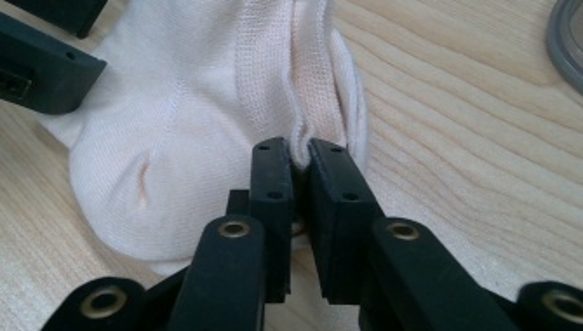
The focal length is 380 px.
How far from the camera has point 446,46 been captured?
15.4cm

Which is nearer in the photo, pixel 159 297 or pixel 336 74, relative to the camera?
pixel 159 297

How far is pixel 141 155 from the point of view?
0.317 ft

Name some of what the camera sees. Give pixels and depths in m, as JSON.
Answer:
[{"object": "sock", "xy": [202, 107], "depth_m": 0.103}]

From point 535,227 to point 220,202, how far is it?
3.75 inches

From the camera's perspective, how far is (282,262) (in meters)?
0.073

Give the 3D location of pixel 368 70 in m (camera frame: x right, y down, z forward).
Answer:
(0.029, -0.036, 0.146)

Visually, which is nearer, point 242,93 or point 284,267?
point 284,267

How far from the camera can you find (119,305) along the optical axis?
0.171 feet

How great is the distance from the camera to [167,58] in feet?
0.342

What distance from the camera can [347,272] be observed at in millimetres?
75

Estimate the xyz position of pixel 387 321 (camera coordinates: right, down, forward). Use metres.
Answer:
(0.016, 0.026, 0.065)

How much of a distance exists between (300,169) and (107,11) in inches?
4.72

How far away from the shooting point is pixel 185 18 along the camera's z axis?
9.9 cm

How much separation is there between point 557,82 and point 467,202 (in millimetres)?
67

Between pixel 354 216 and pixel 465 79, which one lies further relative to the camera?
pixel 465 79

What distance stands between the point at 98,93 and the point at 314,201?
2.85 inches

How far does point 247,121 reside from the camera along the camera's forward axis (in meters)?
0.101
